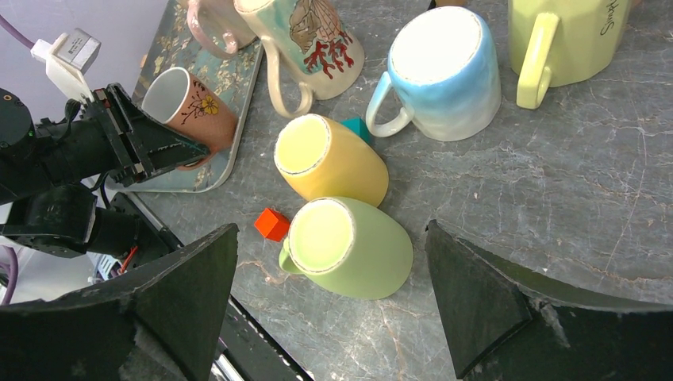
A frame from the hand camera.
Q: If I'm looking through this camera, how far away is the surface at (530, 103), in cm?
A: 27.7 cm, roughly.
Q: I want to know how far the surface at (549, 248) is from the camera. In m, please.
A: It's 0.266 m away.
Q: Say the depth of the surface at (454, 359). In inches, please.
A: About 4.5 in.
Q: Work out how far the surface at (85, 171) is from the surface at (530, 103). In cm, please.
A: Roughly 41.2 cm in a straight line.
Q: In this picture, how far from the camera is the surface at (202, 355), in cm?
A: Somewhere near 10.9 cm.
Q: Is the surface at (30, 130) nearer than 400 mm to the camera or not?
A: yes
